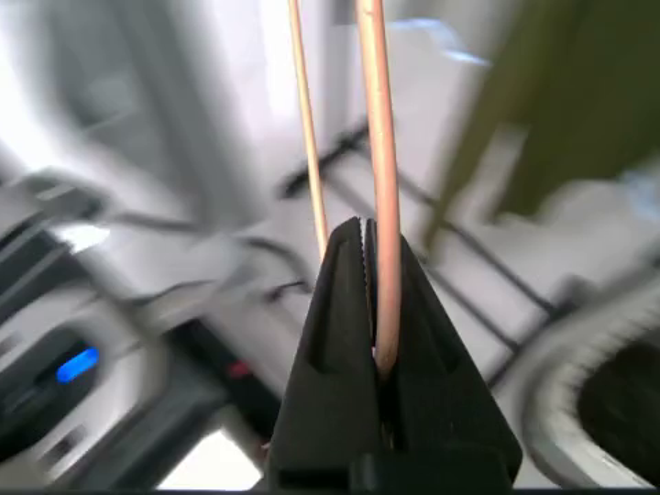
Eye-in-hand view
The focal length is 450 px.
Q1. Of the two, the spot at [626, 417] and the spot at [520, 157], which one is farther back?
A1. The spot at [626, 417].

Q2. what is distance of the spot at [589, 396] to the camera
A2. 1.033m.

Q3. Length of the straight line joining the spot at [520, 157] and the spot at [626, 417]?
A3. ~0.770m

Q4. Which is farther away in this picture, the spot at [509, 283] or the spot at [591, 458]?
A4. It would be the spot at [509, 283].

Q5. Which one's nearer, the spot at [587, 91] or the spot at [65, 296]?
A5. The spot at [65, 296] is the nearer one.

